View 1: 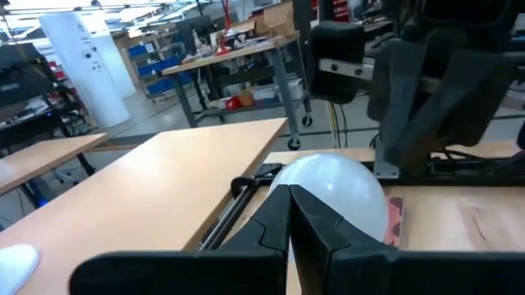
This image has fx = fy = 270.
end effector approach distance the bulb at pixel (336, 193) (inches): 0.8
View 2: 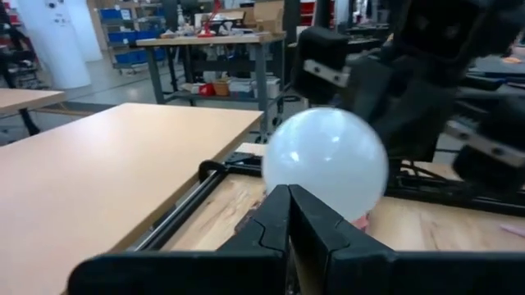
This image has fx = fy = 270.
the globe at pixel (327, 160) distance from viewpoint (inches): 4.4
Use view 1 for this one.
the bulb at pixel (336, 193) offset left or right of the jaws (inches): right 1.0
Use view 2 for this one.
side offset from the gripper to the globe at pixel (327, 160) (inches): right 0.6
